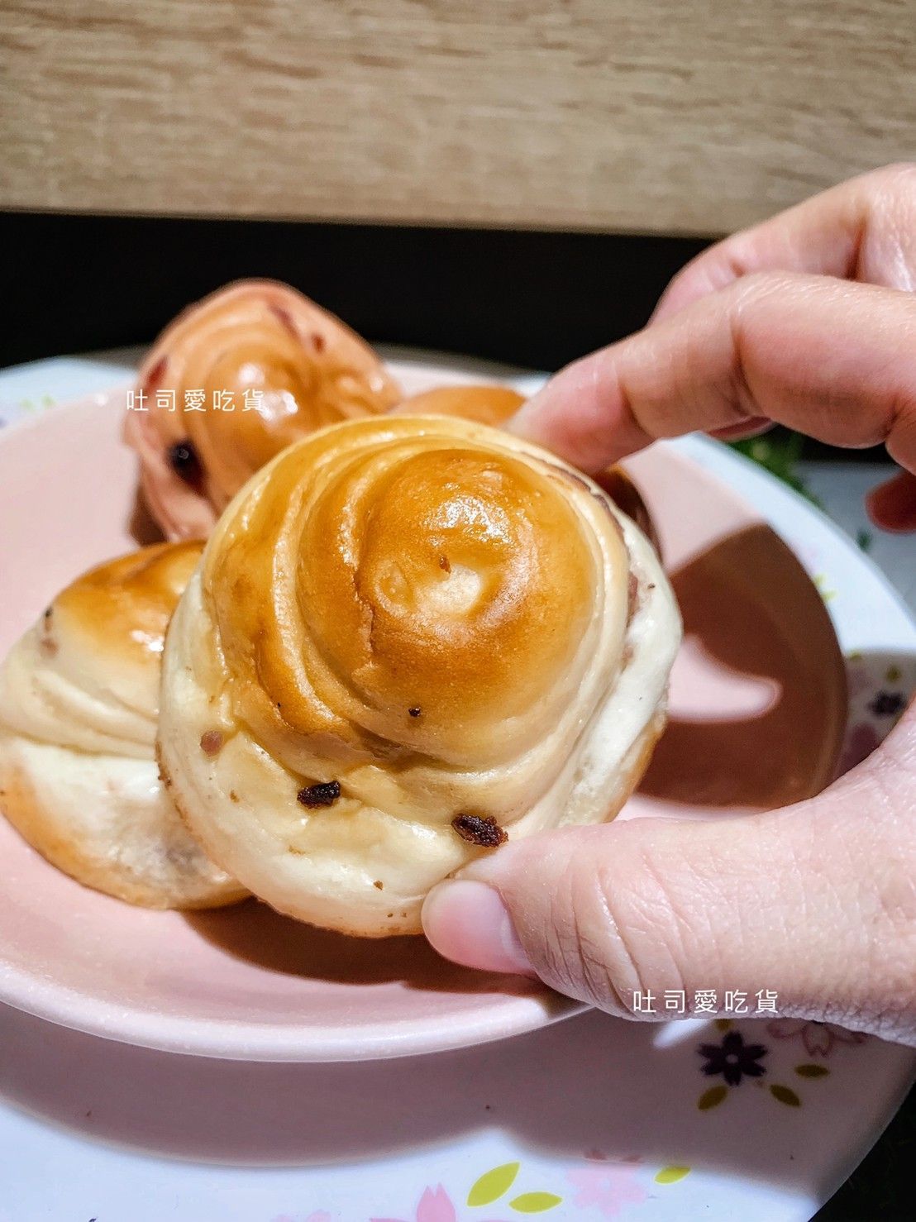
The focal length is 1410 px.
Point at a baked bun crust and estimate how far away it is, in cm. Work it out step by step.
Pixel: (408, 665)
Edge pixels: (196, 833), (613, 508)
Size in the image = √((613 - 196)² + (833 - 508)²) = 529 px
Physical size ≈ 6.5 cm
Distance from the camera = focal length · physical size / size in the image = 1410 · 6.5 / 529 = 17.3 cm
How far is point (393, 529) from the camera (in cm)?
16.8
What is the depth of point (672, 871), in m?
0.16
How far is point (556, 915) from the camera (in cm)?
16.5
